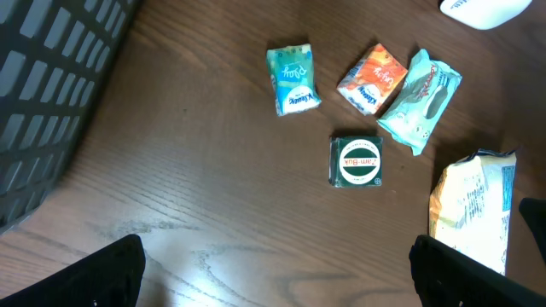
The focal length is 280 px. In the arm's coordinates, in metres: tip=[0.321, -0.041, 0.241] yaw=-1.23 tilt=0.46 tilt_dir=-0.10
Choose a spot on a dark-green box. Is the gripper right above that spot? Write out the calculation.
Dark-green box: at (355, 150)
Spot straight below the gripper: (231, 172)
Gap right in the picture ≈ 0.147 m
Gap up in the picture ≈ 0.029 m
Picture right, in the arm's axes = (cos(yaw), sin(yaw)) = (cos(-1.23), sin(-1.23)) = (0.334, -0.942)
Picture up, in the arm's axes = (-sin(yaw), cos(yaw)) = (0.942, 0.334)
Move = gap right × picture right + gap up × picture up = 0.147 × (0.334, -0.942) + 0.029 × (0.942, 0.334) = (0.076, -0.129) m
Goal = tip + move = (0.321, -0.041) + (0.076, -0.129) = (0.397, -0.170) m
Distance to move = √(0.076² + (-0.129)²) = 0.150 m
Lined up (within 0.02 m)? 0.150 ≥ 0.02, so no
